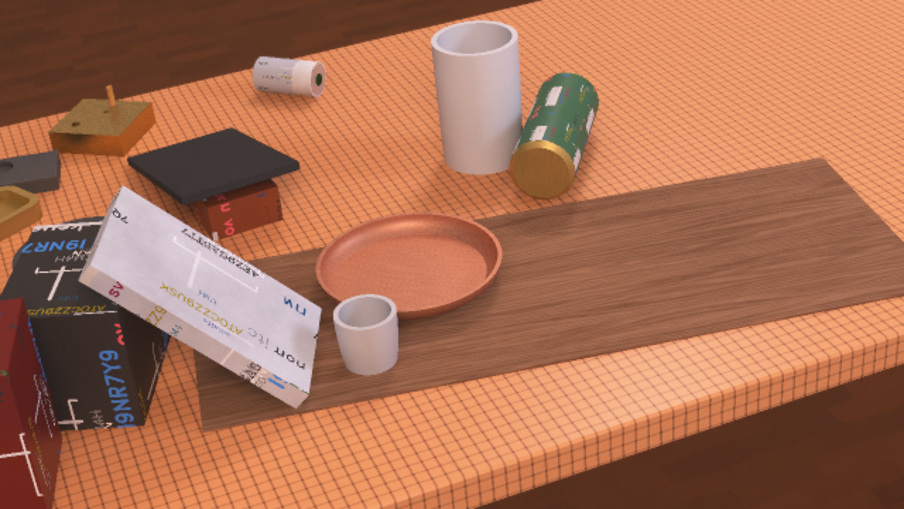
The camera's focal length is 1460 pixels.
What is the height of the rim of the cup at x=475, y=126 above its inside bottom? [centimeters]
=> ~10.4 cm
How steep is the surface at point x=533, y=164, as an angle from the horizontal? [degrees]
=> ~90 degrees
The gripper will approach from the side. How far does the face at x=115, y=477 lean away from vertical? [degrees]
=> ~90 degrees
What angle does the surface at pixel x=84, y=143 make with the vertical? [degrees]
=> ~0 degrees
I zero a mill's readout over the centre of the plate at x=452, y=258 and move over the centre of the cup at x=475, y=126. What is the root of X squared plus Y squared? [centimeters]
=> ~19.9 cm
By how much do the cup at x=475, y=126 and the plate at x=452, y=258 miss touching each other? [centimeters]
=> ~9.6 cm
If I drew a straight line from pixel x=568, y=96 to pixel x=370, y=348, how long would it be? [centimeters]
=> ~33.8 cm
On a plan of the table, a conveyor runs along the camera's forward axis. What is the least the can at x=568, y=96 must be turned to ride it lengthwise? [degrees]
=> ~16 degrees
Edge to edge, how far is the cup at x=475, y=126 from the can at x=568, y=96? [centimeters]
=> ~0.4 cm
